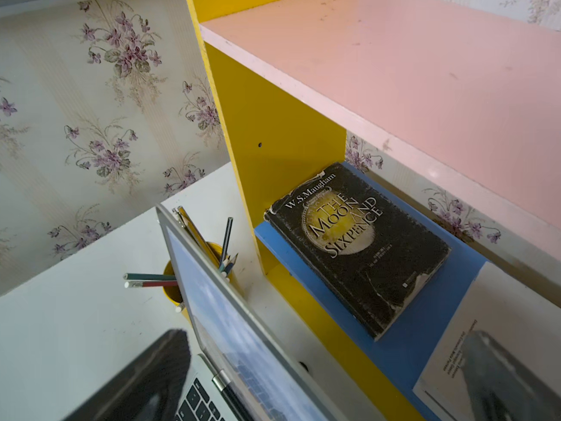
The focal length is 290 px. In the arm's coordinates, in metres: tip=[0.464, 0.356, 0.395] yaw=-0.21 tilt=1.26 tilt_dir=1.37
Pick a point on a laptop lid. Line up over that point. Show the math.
Laptop lid: pixel (289, 407)
Where the gripper would land: (320, 384)
Gap right in the picture ≈ -0.017 m
Gap up in the picture ≈ -0.001 m
Picture right, in the arm's axes = (cos(yaw), sin(yaw)) = (cos(-0.21), sin(-0.21)) = (0.978, -0.208)
Picture up, in the arm's axes = (-sin(yaw), cos(yaw)) = (0.208, 0.978)
Move = gap right · picture right + gap up · picture up = -0.017 · (0.978, -0.208) + (-0.001) · (0.208, 0.978) = (-0.017, 0.003) m
Goal = tip + move = (0.464, 0.356) + (-0.017, 0.003) = (0.447, 0.359) m
Length of the move = √((-0.017)² + 0.003²) = 0.017 m
Lined up before moving (within 0.02 m)? 0.017 < 0.02, so yes
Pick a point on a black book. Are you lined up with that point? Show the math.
Black book: pixel (375, 254)
Where the gripper would land: (320, 384)
Gap right in the picture ≈ 0.071 m
Gap up in the picture ≈ 0.176 m
Picture right, in the arm's axes = (cos(yaw), sin(yaw)) = (cos(-0.21), sin(-0.21)) = (0.978, -0.208)
Picture up, in the arm's axes = (-sin(yaw), cos(yaw)) = (0.208, 0.978)
Move = gap right · picture right + gap up · picture up = 0.071 · (0.978, -0.208) + 0.176 · (0.208, 0.978) = (0.106, 0.157) m
Goal = tip + move = (0.464, 0.356) + (0.106, 0.157) = (0.570, 0.513) m
Length of the move = √(0.106² + 0.157²) = 0.189 m
Lined up (within 0.02 m)? 0.189 ≥ 0.02, so no
